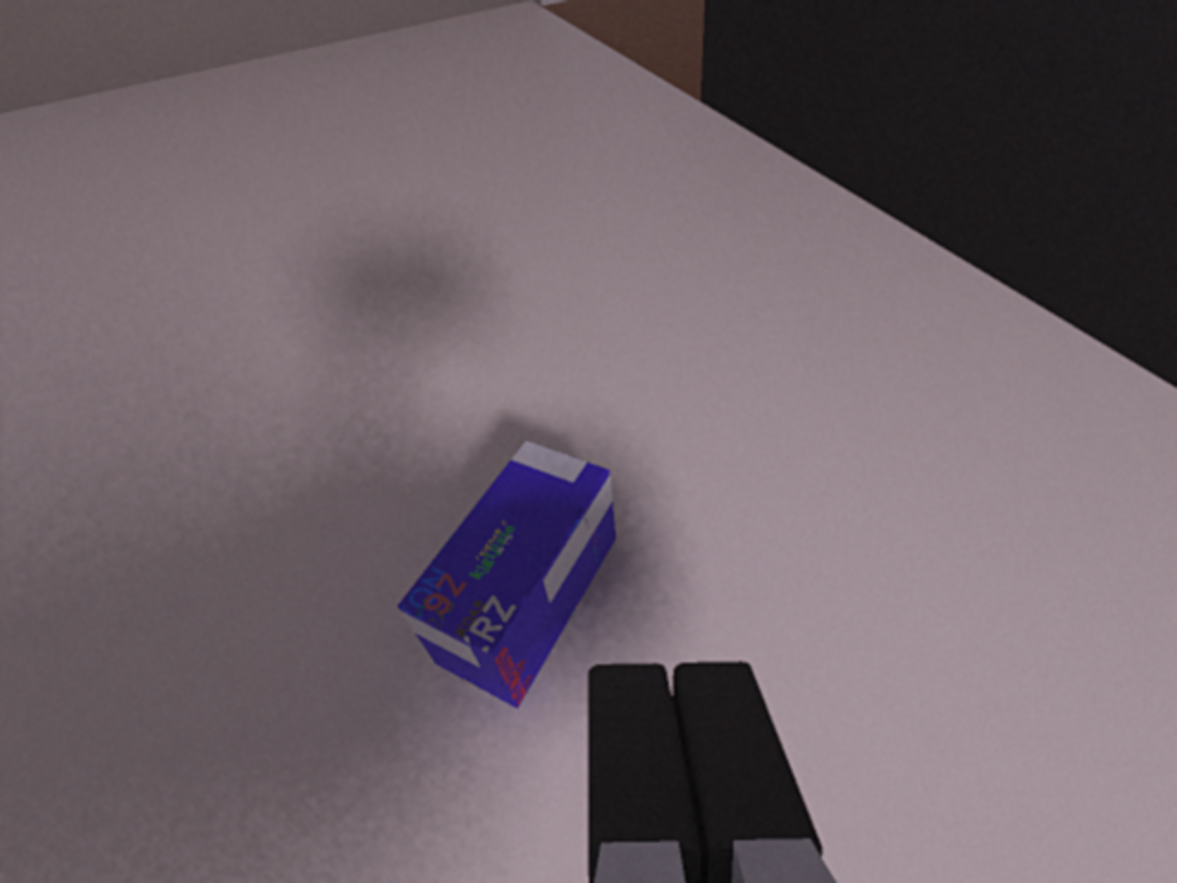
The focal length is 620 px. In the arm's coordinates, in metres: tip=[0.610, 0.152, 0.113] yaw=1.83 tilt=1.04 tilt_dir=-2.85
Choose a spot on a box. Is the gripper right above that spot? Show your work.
Box: pixel (514, 571)
Spot straight below the gripper: (666, 843)
Offset right in the picture ~ -0.036 m
Offset up in the picture ~ 0.057 m
Picture right, in the arm's axes = (cos(yaw), sin(yaw)) = (cos(1.83), sin(1.83)) = (-0.256, 0.967)
Picture up, in the arm's axes = (-sin(yaw), cos(yaw)) = (-0.967, -0.256)
Move = offset right * picture right + offset up * picture up = -0.036 * (-0.256, 0.967) + 0.057 * (-0.967, -0.256) = (-0.046, -0.049) m
New position = tip + move = (0.610, 0.152) + (-0.046, -0.049) = (0.564, 0.103) m
Length of the move = sqrt((-0.046)**2 + (-0.049)**2) = 0.067 m
Lined up (within 0.02 m)? 0.067 >= 0.02, so no
